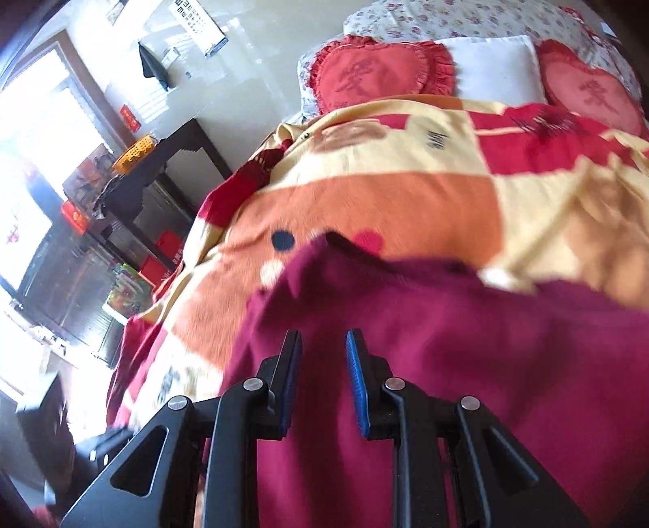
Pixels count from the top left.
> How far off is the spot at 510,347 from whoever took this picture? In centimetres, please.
It's roughly 9.8 cm from the lens.
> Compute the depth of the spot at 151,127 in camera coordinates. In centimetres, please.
Around 140.5 cm.
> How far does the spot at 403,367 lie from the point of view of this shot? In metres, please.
That's 0.125 m.
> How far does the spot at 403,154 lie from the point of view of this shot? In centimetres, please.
I'd say 24.5 cm.
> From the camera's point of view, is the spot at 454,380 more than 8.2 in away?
No
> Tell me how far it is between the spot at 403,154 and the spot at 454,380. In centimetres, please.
Approximately 23.3 cm.
